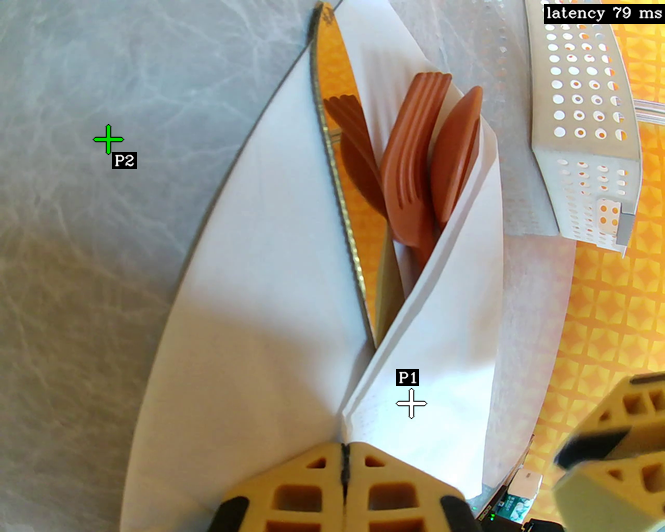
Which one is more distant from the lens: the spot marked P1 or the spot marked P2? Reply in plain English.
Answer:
Between the spot marked P1 and the spot marked P2, the more distant from the lens is the spot marked P1.
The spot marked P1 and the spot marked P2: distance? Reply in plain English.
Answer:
A straight line from the spot marked P1 to the spot marked P2 would be 10.1 centimeters long.
